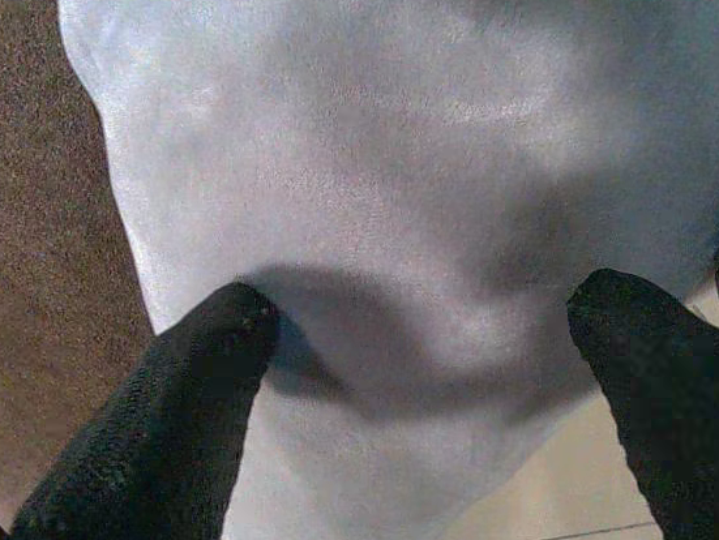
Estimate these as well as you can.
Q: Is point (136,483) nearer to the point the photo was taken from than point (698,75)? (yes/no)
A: yes
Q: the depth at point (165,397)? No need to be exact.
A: approximately 70mm
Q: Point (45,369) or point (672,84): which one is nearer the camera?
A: point (672,84)
